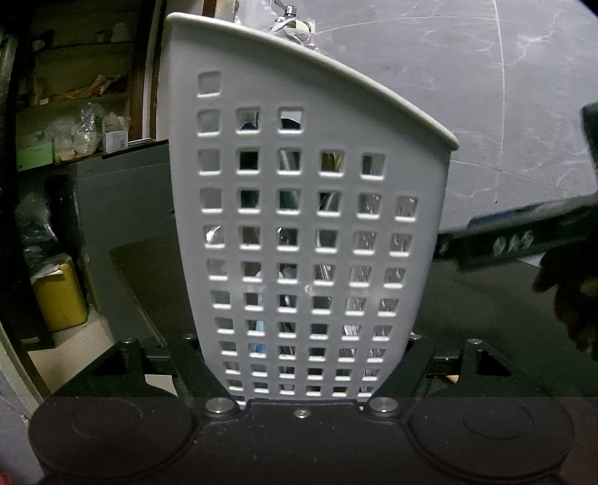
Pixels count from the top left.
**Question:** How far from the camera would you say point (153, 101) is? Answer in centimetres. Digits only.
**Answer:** 136.6

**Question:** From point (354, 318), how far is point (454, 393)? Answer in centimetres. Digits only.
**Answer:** 3.9

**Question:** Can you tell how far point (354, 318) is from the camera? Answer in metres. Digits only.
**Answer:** 0.086

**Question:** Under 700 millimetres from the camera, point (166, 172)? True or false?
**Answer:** false

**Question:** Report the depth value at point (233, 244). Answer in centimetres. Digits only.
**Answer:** 7.5

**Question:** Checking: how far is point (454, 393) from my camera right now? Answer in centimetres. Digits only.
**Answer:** 6.0

